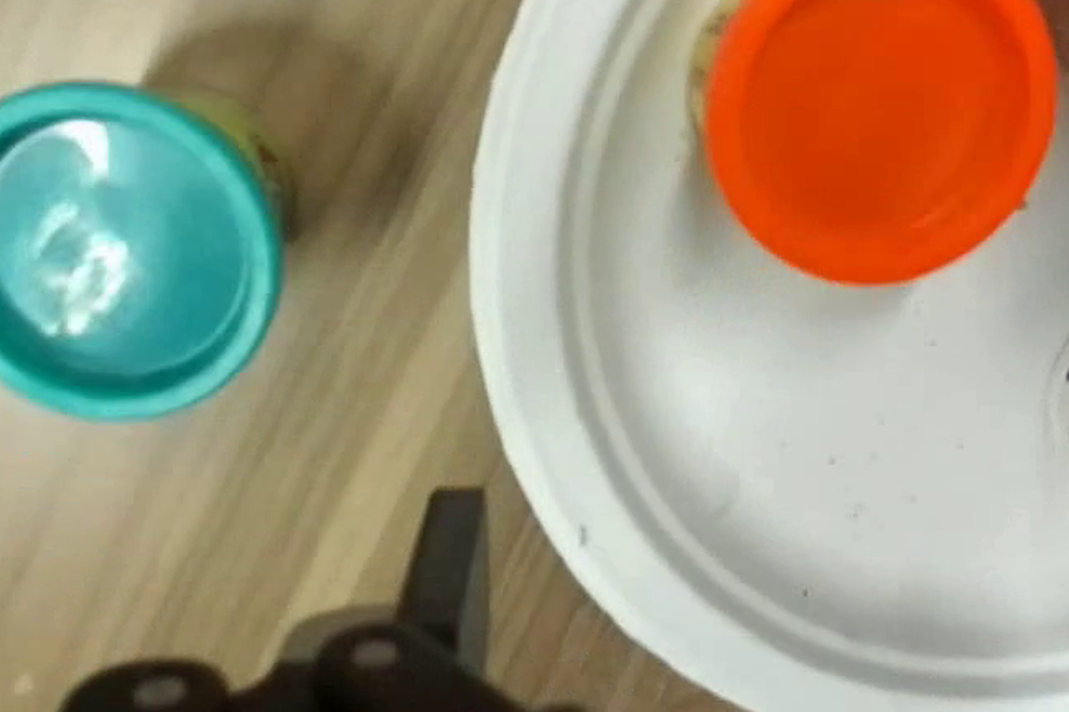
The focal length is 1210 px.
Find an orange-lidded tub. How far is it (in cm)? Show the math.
Pixel: (873, 103)
Edge pixels: (702, 107), (1054, 107)
Apparent size = 1054 - 702 = 352 px
Real size ≈ 5.2 cm
Depth = focal length * real size / apparent size = 1210 * 5.2 / 352 = 17.9 cm
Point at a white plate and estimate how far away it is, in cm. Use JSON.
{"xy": [827, 477], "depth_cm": 25.4}
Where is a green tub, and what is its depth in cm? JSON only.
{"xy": [102, 251], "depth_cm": 18.1}
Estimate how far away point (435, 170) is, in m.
0.229
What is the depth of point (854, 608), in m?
0.258
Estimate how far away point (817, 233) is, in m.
0.180
